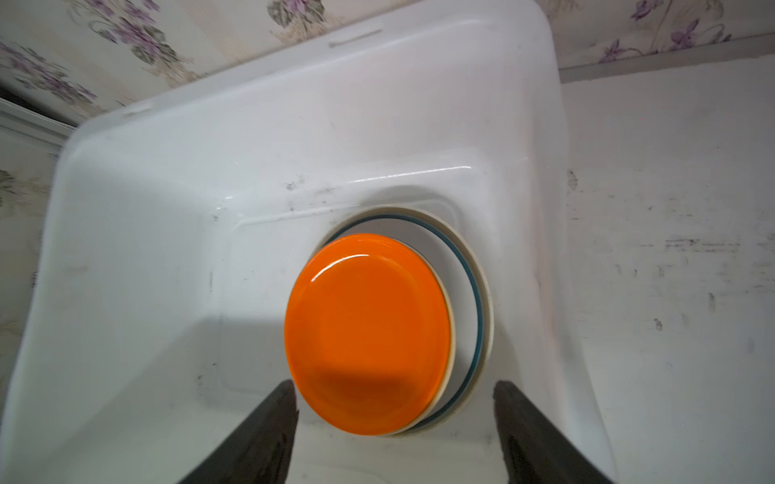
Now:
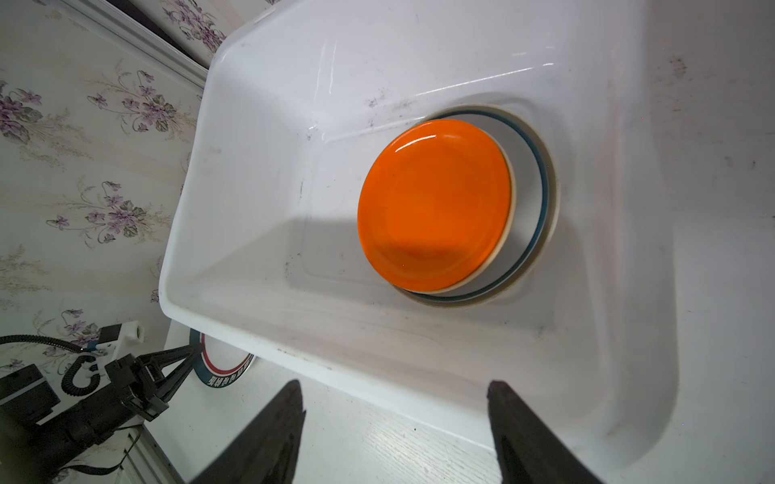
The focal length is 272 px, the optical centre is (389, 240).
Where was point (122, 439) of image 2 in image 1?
out of view
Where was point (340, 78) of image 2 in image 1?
[249, 167]
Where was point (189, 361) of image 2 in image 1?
out of view
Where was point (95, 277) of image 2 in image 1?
out of view
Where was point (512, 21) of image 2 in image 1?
[430, 133]
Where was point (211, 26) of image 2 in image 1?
[62, 77]
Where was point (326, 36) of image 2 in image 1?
[225, 133]
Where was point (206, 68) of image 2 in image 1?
[62, 119]
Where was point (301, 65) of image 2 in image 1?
[196, 156]
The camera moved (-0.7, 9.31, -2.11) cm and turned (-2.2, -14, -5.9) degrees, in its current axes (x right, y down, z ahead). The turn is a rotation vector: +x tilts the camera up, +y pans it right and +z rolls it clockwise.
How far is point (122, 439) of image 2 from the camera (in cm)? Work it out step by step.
In image 1: out of view, so can't triangulate
Estimated depth ≈ 58.5 cm
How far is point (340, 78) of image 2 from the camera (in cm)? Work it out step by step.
In image 1: (249, 167)
Lens distortion: small, but non-square pixels can throw off triangulation
Estimated depth ≈ 34.5 cm
